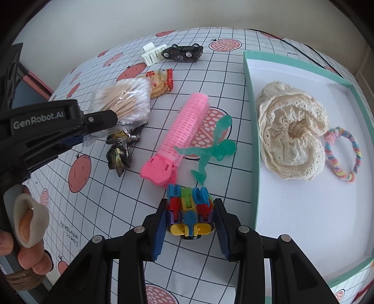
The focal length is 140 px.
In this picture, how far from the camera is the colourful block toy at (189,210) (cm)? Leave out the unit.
9.5
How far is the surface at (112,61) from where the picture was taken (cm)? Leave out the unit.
29.4
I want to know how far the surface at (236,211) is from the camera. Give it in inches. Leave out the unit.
4.9
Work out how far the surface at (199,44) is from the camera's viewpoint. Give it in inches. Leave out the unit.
8.7
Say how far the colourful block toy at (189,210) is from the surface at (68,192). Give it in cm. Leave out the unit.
22.8
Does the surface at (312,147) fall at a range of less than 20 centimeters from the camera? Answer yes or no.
Yes
